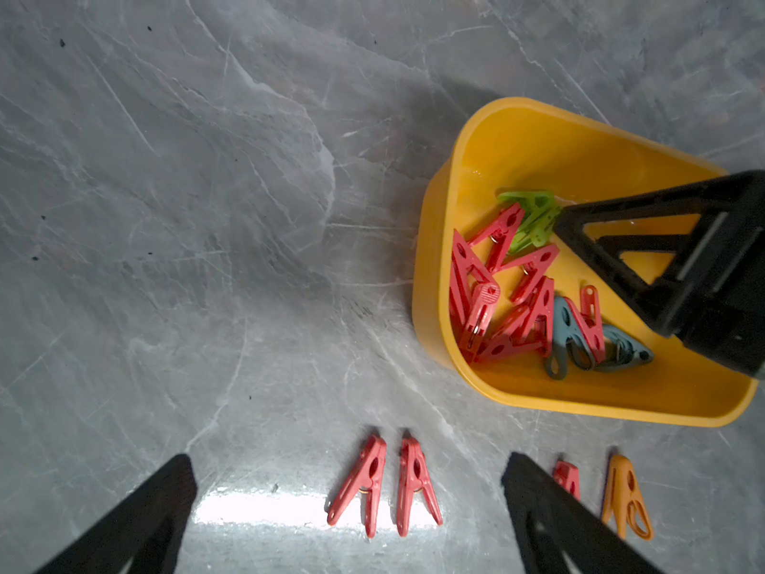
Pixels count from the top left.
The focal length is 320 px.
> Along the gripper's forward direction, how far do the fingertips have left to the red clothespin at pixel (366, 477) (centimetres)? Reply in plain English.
In the gripper's forward direction, the gap from the tips to the red clothespin at pixel (366, 477) measures 6.8cm.
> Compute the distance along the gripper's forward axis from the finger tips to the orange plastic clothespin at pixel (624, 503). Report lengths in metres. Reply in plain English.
Depth-wise, along the approach, the orange plastic clothespin at pixel (624, 503) lies in front of the fingers by 0.087m.
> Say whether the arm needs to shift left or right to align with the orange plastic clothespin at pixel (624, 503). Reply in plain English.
The orange plastic clothespin at pixel (624, 503) lies to the gripper's right.
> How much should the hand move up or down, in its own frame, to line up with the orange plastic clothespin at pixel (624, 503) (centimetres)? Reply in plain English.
The up/down offset of the orange plastic clothespin at pixel (624, 503) from the tool axis, in the tool frame, is 16.2cm down.
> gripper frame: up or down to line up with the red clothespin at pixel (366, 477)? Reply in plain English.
For pointing at the red clothespin at pixel (366, 477), the required vertical shift in the tool frame is down.
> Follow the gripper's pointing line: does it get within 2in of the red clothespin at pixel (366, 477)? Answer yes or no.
no
